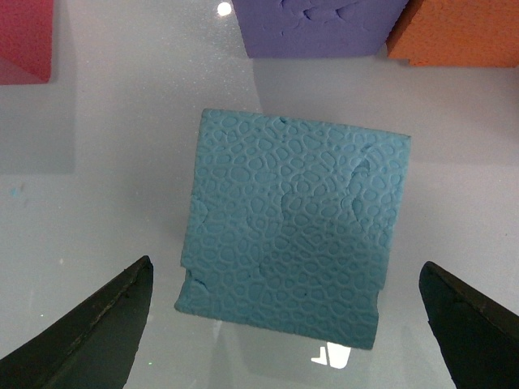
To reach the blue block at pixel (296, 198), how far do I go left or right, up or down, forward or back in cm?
right: 0.2 cm, then up: 2.4 cm, then forward: 0.3 cm
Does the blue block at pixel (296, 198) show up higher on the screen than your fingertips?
yes
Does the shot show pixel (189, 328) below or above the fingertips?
below
